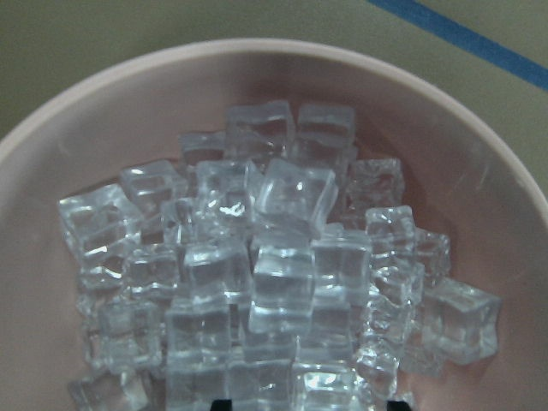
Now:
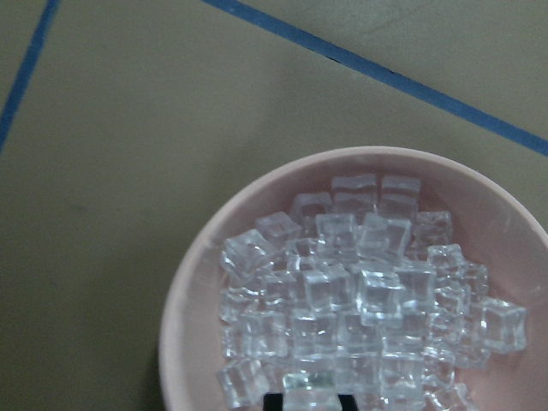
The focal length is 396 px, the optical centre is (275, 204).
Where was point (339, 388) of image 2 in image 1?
[236, 405]
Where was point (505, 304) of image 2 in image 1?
[471, 291]
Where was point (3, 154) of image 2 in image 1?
out of view
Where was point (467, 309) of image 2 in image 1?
[417, 297]
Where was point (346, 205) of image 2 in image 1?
[250, 148]
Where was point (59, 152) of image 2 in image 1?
out of view
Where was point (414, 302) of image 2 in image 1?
[343, 290]
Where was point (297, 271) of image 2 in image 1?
[178, 244]
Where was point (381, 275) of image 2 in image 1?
[291, 253]
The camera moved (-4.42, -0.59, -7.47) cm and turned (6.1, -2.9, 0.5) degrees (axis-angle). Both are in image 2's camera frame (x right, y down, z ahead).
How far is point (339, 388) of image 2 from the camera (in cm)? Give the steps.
Same point in image 1: (236, 405)
Lens distortion: small
Corrected for the turn = (236, 405) rotated by (-6.1, 2.9, -0.5) degrees = (256, 461)
Disparity in x = 256 - 339 = -83 px
Pixels from centre = 256 - 275 = -19 px
Depth = (focal length * move right - pixels from centre * move ahead) / disparity = (396 * (-4.42) - (-19) * (-7.47)) / (-83) = (-1750.32 - 141.93) / (-83) = -1892.25 / (-83) = 22.8 cm
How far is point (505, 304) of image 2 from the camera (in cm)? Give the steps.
Same point in image 1: (471, 291)
Lens distortion: small
Corrected for the turn = (471, 291) rotated by (-6.1, 2.9, -0.5) degrees = (504, 338)
Disparity in y = 338 - 304 = 34 px
Pixels from centre = 338 - 204 = 134 px
Depth = (focal length * move down - pixels from centre * move ahead) / disparity = (396 * (-0.59) - 134 * (-7.47)) / 34 = (-233.64 - (-1000.98)) / 34 = 767.34 / 34 = 22.6 cm
